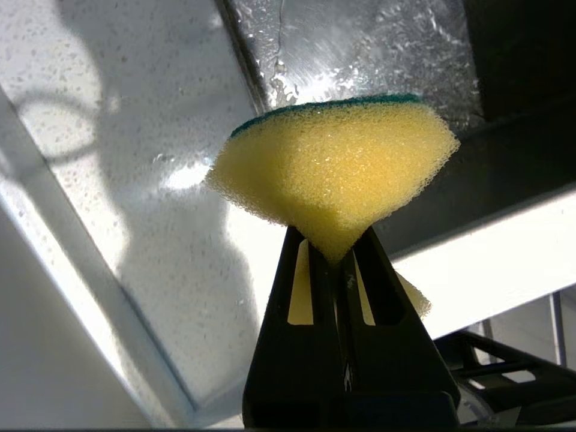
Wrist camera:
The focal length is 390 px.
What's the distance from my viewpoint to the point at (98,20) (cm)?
24.8 cm.

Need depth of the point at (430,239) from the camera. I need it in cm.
Looks like 33.9 cm.

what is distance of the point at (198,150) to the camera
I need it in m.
It's about 0.282 m away.

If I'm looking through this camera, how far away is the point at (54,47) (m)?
The point at (54,47) sits about 0.250 m away.

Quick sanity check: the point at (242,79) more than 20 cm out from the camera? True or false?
True

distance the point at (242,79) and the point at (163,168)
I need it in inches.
The distance is about 3.3 in.

